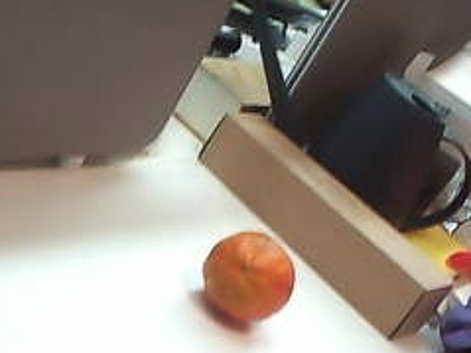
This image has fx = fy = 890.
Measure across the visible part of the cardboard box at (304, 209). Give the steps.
Physical span ≈ 30.3 cm
Opposite edges: (215, 134), (431, 315)
Span in pixels = √((431 - 215)² + (315 - 134)²) = 282 px
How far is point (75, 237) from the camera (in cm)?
76.4
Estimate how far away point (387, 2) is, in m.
1.01
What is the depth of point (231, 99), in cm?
102.8
